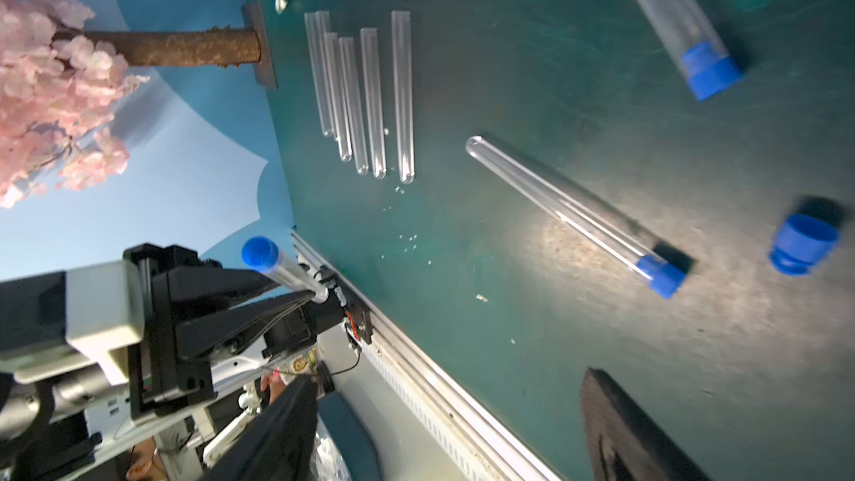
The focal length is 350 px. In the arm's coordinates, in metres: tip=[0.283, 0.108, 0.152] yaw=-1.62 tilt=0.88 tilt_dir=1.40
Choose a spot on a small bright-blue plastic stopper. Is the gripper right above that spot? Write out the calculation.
Small bright-blue plastic stopper: pixel (258, 249)
Spot straight below the gripper: (662, 231)
Offset right in the picture ≈ -0.191 m
Offset up in the picture ≈ -0.038 m
Picture right, in the arm's axes = (cos(yaw), sin(yaw)) = (cos(-1.62), sin(-1.62)) = (-0.049, -0.999)
Picture up, in the arm's axes = (-sin(yaw), cos(yaw)) = (0.999, -0.049)
Move = offset right × picture right + offset up × picture up = -0.191 × (-0.049, -0.999) + (-0.038) × (0.999, -0.049) = (-0.029, 0.193) m
Target = tip + move = (0.283, 0.108) + (-0.029, 0.193) = (0.254, 0.301) m
Distance to move = √((-0.029)² + 0.193²) = 0.195 m
Lined up (within 0.02 m)? 0.195 ≥ 0.02, so no
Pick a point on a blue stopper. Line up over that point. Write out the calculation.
Blue stopper: pixel (715, 72)
Spot straight below the gripper: (662, 231)
Offset right in the picture ≈ 0.008 m
Offset up in the picture ≈ 0.074 m
Picture right, in the arm's axes = (cos(yaw), sin(yaw)) = (cos(-1.62), sin(-1.62)) = (-0.049, -0.999)
Picture up, in the arm's axes = (-sin(yaw), cos(yaw)) = (0.999, -0.049)
Move = offset right × picture right + offset up × picture up = 0.008 × (-0.049, -0.999) + 0.074 × (0.999, -0.049) = (0.074, -0.012) m
Target = tip + move = (0.283, 0.108) + (0.074, -0.012) = (0.357, 0.096) m
Distance to move = √(0.074² + (-0.012)²) = 0.075 m
Lined up before the move (within 0.02 m)? 0.075 ≥ 0.02, so no
